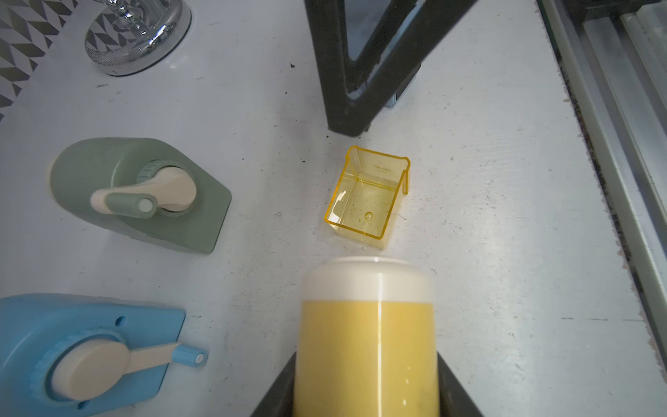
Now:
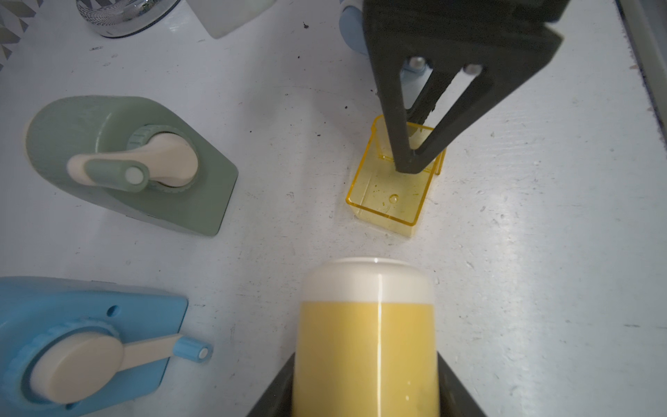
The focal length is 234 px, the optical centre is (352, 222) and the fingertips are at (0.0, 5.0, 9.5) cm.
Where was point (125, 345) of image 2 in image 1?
[131, 351]
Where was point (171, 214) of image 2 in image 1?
[172, 235]
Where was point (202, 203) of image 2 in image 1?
[199, 224]
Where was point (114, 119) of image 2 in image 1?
[127, 158]
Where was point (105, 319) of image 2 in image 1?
[113, 328]
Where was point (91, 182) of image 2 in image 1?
[109, 212]
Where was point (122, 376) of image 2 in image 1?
[127, 379]
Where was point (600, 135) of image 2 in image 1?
[540, 157]
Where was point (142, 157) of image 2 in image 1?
[151, 189]
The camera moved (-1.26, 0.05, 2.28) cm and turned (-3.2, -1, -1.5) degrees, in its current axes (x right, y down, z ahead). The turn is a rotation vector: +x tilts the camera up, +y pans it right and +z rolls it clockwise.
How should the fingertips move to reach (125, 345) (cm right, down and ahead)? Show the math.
Same point in image 1: (131, 351)
Lens distortion: small, but non-square pixels can throw off triangulation
Estimated depth ≈ 11.9 cm
Right of the camera ≈ -11.7 cm
Down from the camera ≈ 5.9 cm
From the fingertips = (right, down, depth) - fingertips = (-11.7, 5.9, 11.9) - (0.0, 5.0, 9.5) = (-11.7, 0.9, 2.4) cm
Would closing now pinch that exact spot? no
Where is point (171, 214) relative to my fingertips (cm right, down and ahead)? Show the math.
Same point in image 1: (172, 235)
Lens distortion: small
Corrected for the turn = (172, 235) rotated by (3.2, 1, 1.5) degrees = (178, 217)
Parallax in x = 178 - 171 = 7 px, too small to triangulate
Estimated depth ≈ 14.1 cm
Right of the camera = (x - centre x) × depth / focal length = (171 - 352) × 14.1 / 234 = -10.9 cm
Down from the camera = (y - centre y) × depth / focal length = (214 - 222) × 14.1 / 234 = -0.5 cm
From the fingertips = (right, down, depth) - fingertips = (-10.9, -0.5, 14.1) - (0.0, 5.0, 9.5) = (-10.9, -5.5, 4.6) cm
Would closing now pinch that exact spot? no
